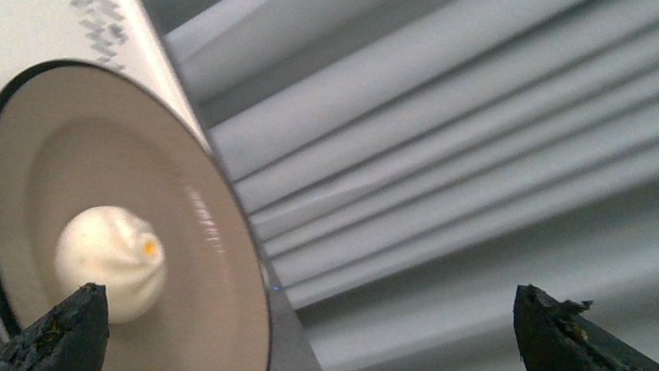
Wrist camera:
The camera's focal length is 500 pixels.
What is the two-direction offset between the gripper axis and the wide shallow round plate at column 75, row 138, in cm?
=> The gripper should go 11.1 cm left and 4.5 cm down.
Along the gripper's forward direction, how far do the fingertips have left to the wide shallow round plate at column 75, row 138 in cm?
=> Around 17.6 cm forward.
